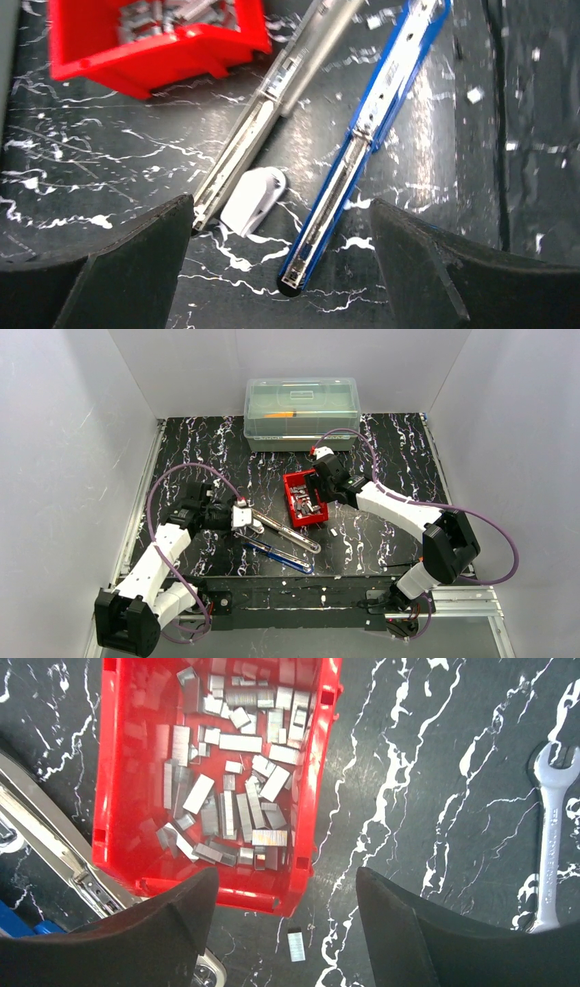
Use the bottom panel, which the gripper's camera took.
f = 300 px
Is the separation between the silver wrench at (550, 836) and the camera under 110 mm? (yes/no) no
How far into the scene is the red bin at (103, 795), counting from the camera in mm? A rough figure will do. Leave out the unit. 159
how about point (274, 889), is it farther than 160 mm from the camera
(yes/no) yes
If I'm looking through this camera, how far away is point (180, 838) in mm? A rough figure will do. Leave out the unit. 228
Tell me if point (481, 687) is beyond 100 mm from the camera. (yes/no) yes
